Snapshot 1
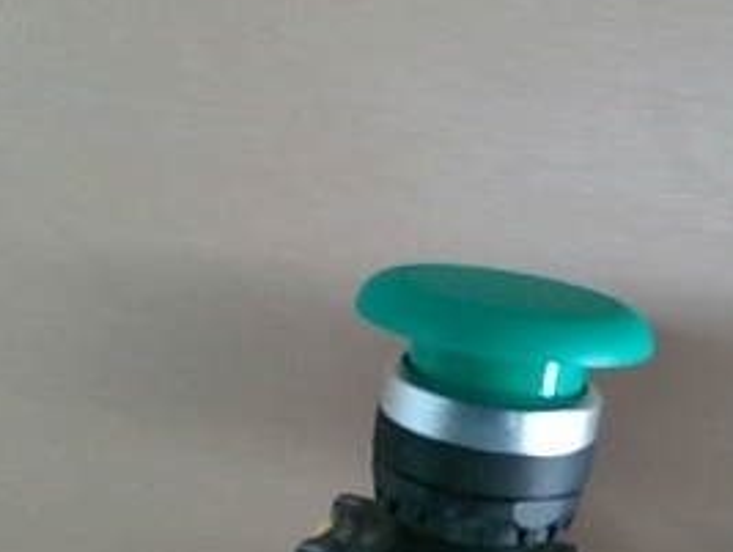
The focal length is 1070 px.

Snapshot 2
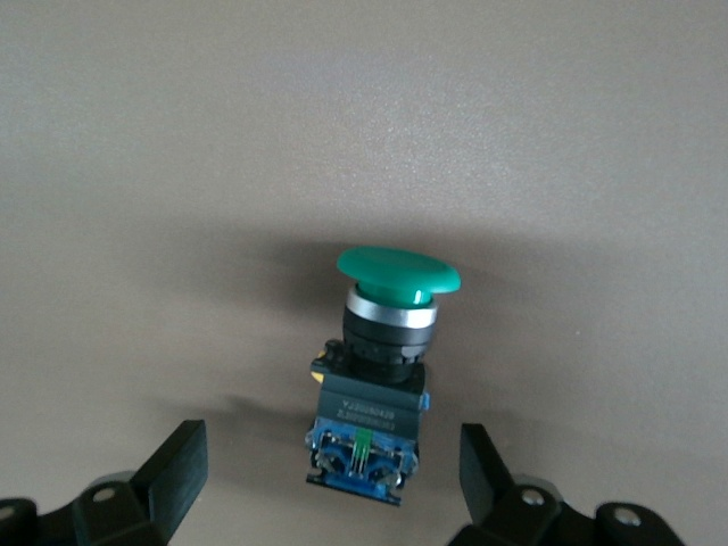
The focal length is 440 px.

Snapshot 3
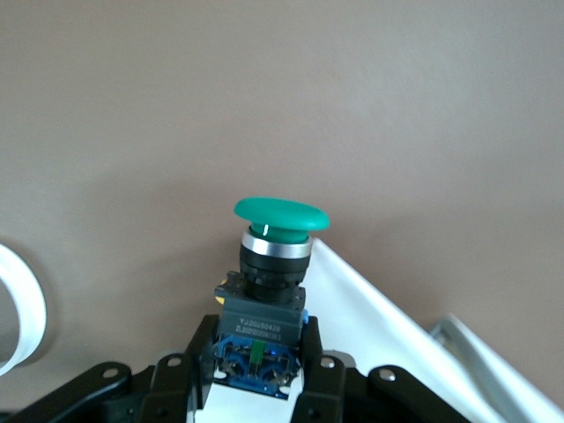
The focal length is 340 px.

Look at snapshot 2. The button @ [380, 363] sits 14cm from the camera.
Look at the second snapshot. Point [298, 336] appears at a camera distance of 17cm.
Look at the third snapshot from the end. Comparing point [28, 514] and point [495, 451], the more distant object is point [28, 514].
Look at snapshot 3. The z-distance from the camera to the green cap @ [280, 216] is 13cm.
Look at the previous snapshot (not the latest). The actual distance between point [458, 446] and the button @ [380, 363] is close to 6cm.
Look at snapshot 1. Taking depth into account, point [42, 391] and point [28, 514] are 3cm apart.
